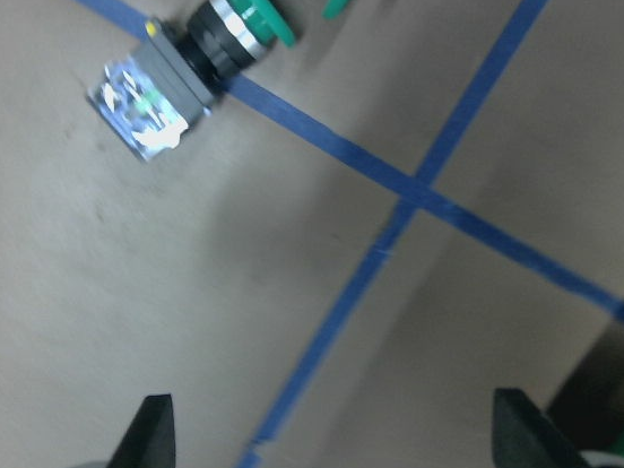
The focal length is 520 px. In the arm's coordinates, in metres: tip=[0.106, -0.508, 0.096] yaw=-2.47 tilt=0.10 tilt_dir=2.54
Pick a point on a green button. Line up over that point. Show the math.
Green button: pixel (228, 34)
Spot straight below the gripper: (308, 287)
Offset right in the picture ≈ -0.032 m
Offset up in the picture ≈ 0.117 m
Picture right, in the arm's axes = (cos(yaw), sin(yaw)) = (cos(-2.47), sin(-2.47)) = (-0.783, -0.622)
Picture up, in the arm's axes = (-sin(yaw), cos(yaw)) = (0.622, -0.783)
Move = offset right × picture right + offset up × picture up = -0.032 × (-0.783, -0.622) + 0.117 × (0.622, -0.783) = (0.098, -0.072) m
Goal = tip + move = (0.106, -0.508) + (0.098, -0.072) = (0.204, -0.580) m
Length of the move = √(0.098² + (-0.072)²) = 0.122 m
Lined up to begin with (within 0.02 m)? 0.122 ≥ 0.02, so no
